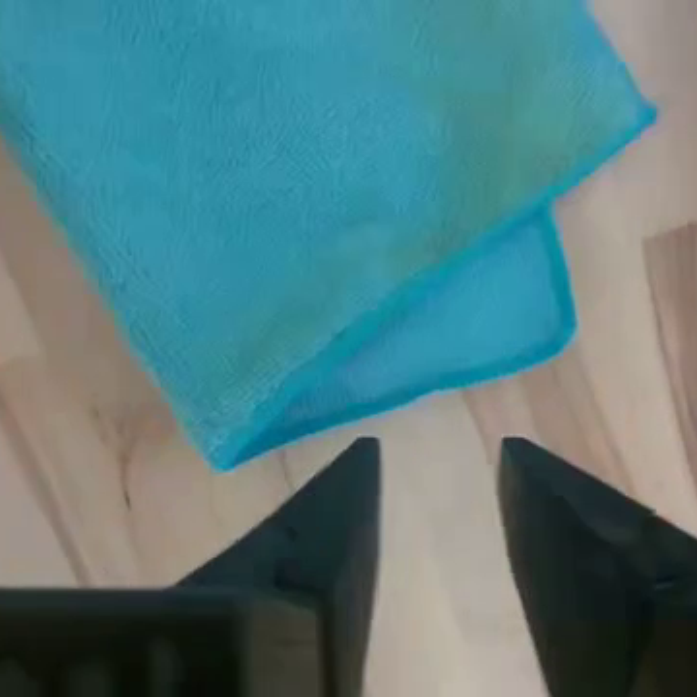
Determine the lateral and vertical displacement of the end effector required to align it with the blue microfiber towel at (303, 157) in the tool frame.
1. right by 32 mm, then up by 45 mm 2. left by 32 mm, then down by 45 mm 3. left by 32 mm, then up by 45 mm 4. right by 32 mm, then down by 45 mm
3
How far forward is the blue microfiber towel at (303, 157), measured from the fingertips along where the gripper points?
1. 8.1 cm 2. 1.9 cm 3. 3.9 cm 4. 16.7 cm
1
